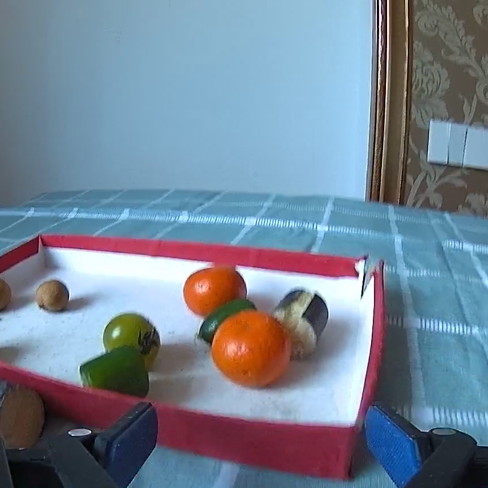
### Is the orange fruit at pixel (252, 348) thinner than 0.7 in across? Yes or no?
No.

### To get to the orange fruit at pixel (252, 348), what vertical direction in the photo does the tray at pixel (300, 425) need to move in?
up

